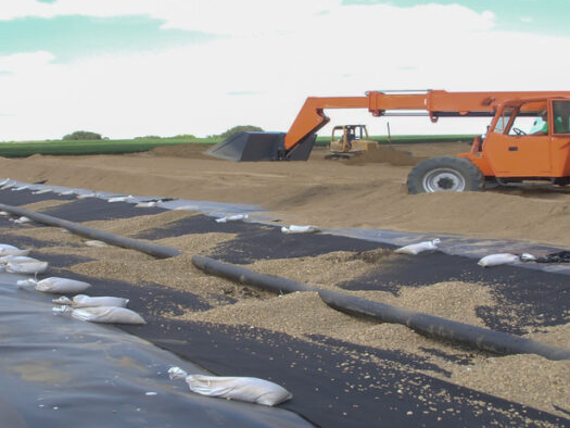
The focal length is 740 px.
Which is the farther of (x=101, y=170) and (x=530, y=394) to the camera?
(x=101, y=170)

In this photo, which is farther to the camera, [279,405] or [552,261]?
[552,261]

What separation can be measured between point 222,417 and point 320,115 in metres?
13.2

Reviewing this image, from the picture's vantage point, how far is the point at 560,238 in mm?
8114

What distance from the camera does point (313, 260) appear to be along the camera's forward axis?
7.31 meters

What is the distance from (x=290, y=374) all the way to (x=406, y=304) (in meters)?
1.98

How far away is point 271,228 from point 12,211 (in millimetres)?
6445

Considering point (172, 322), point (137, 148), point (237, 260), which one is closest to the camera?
point (172, 322)

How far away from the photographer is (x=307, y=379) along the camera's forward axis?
3.47 m

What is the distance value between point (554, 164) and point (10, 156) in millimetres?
37928

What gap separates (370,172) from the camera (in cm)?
2338

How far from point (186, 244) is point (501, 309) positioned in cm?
455

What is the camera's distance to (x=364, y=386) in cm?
341

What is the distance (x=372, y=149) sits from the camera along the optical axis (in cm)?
2797

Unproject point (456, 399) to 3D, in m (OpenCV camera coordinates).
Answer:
(0.75, 0.81, 3.25)

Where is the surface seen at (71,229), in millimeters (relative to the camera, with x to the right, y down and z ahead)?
(-3082, 229, 10708)

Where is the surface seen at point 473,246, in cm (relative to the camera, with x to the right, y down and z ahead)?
(198, 34, 777)

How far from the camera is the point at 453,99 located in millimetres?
12784

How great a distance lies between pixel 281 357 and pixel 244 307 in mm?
1182

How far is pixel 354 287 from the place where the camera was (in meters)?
6.33

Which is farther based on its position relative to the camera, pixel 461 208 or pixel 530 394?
pixel 461 208

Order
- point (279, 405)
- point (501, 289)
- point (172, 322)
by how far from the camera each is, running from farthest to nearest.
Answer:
1. point (501, 289)
2. point (172, 322)
3. point (279, 405)

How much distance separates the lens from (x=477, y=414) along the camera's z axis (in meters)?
3.06
